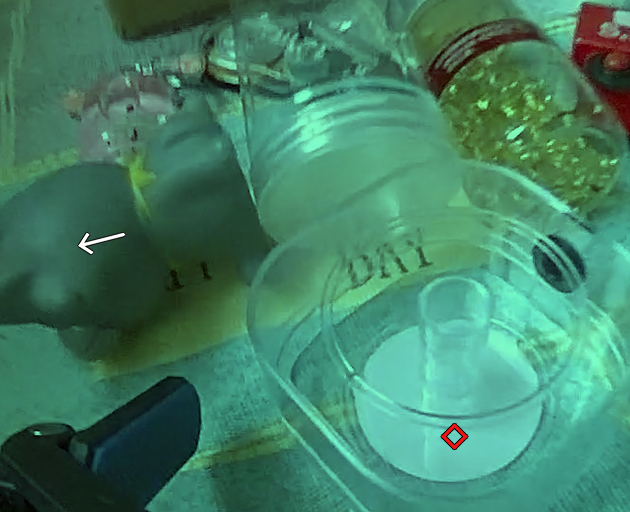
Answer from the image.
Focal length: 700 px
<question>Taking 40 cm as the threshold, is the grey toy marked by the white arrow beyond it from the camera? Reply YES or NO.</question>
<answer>NO.</answer>
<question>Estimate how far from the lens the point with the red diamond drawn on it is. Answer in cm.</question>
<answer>15.9</answer>
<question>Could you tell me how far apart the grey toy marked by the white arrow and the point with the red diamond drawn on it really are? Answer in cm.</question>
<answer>9.8</answer>
